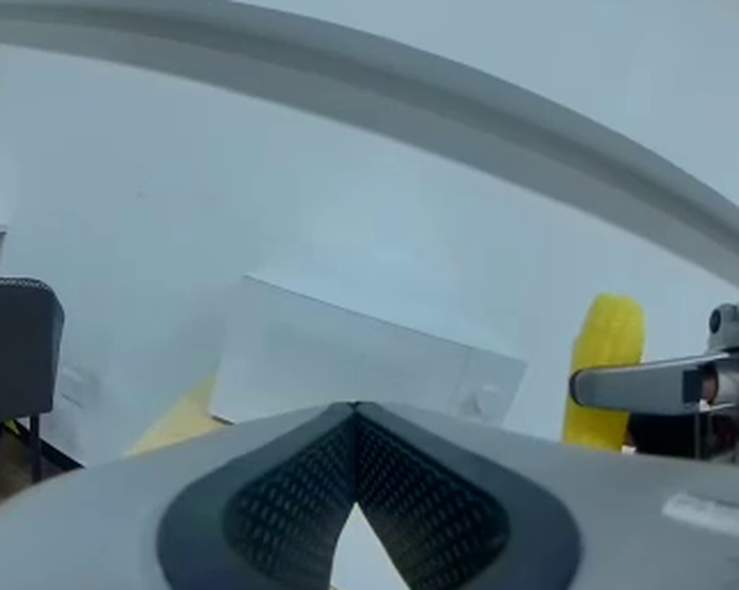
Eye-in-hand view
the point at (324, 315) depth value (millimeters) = 491
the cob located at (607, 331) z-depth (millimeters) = 213
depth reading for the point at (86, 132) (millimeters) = 717
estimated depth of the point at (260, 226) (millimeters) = 786
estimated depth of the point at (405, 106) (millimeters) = 741
